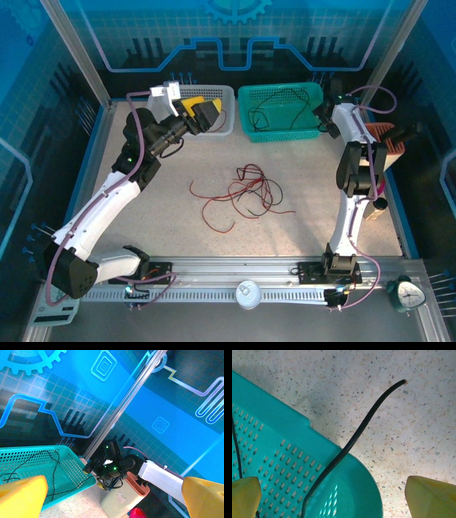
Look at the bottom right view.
what correction lines the end effector up with the green basket located at x=283, y=422? horizontal and vertical -> left: 2.8 centimetres and up: 2.8 centimetres
Would moving the gripper 4 centimetres in its pointing direction leave it still before the green basket located at x=283, y=422? True or false? -> false
